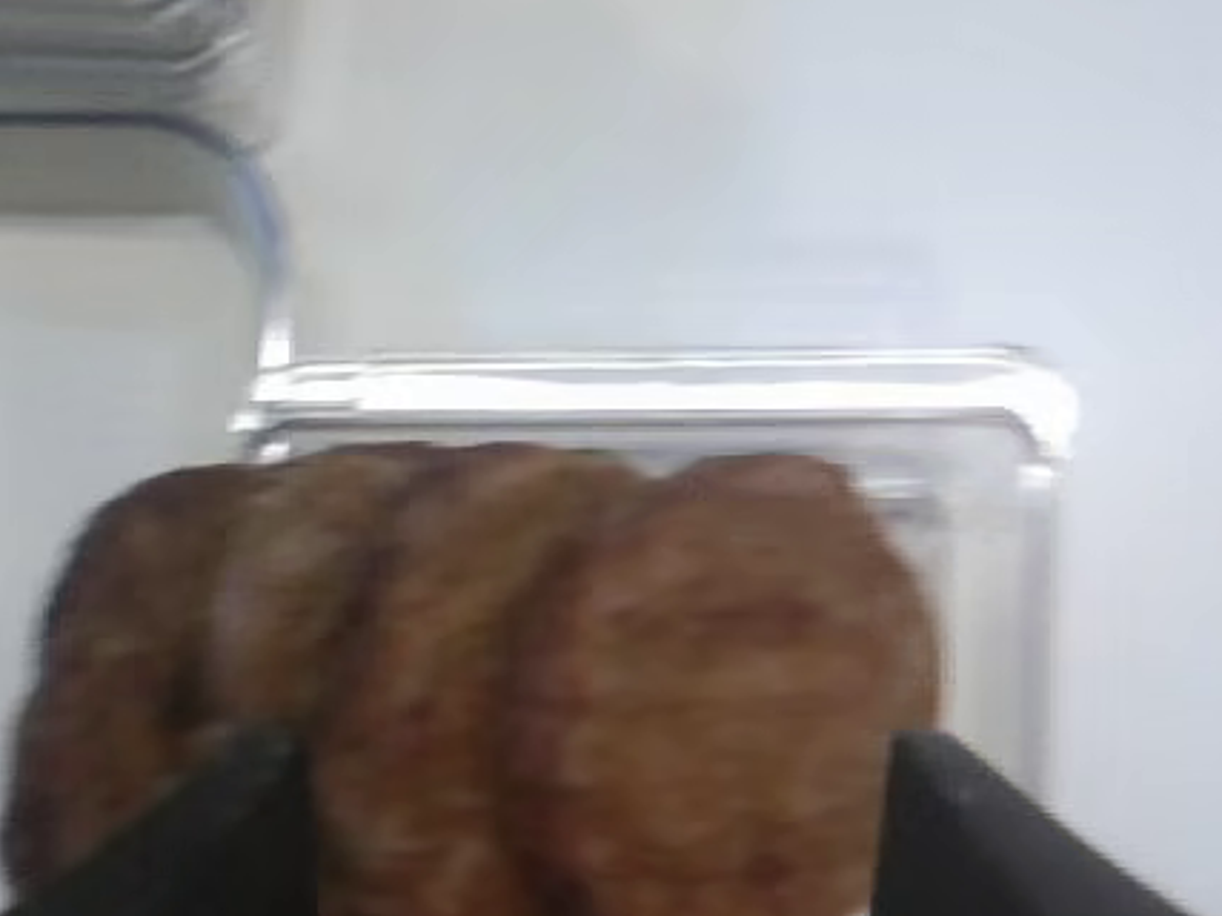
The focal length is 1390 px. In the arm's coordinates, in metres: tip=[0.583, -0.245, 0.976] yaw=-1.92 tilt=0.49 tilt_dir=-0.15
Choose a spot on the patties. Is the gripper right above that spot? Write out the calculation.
Patties: pixel (519, 722)
Spot straight below the gripper: (654, 772)
Offset right in the image ≈ -0.019 m
Offset up in the image ≈ 0.008 m
Image right, in the arm's axes = (cos(yaw), sin(yaw)) = (cos(-1.92), sin(-1.92)) = (-0.342, -0.940)
Image up, in the arm's axes = (-sin(yaw), cos(yaw)) = (0.940, -0.342)
Move = offset right × image right + offset up × image up = -0.019 × (-0.342, -0.940) + 0.008 × (0.940, -0.342) = (0.014, 0.015) m
Goal = tip + move = (0.583, -0.245) + (0.014, 0.015) = (0.597, -0.230) m
Length of the move = √(0.014² + 0.015²) = 0.021 m
Lined up (within 0.02 m)? 0.021 ≥ 0.02, so no
